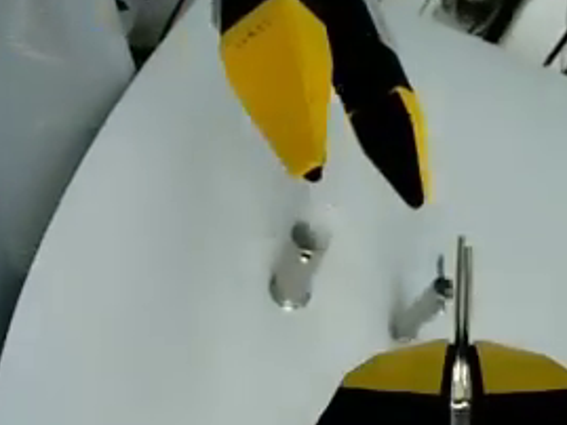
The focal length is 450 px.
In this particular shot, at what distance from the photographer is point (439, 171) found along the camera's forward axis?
35.9 cm

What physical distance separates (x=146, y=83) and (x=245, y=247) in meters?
0.167

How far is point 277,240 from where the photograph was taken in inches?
11.43

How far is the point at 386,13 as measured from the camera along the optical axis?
511mm

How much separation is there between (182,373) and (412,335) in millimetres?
134

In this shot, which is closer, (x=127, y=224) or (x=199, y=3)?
(x=127, y=224)

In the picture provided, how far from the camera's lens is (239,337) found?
0.248m

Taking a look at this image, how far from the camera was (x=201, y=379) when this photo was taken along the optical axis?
0.229 m

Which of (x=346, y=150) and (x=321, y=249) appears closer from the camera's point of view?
(x=321, y=249)

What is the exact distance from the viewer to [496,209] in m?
0.345

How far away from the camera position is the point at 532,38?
177.6cm

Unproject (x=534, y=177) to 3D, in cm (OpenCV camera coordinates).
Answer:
(23.8, -3.0, 38.1)

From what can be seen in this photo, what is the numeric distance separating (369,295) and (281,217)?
77 millimetres

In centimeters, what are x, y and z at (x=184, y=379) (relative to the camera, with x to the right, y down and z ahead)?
(-5.8, 8.9, 22.7)

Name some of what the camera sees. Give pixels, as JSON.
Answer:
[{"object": "thin cotter pin", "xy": [462, 297]}]

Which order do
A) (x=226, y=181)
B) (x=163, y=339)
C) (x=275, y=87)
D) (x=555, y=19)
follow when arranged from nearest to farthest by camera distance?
(x=275, y=87)
(x=163, y=339)
(x=226, y=181)
(x=555, y=19)

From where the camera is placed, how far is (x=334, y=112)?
0.376 meters

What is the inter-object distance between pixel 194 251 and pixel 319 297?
0.265ft
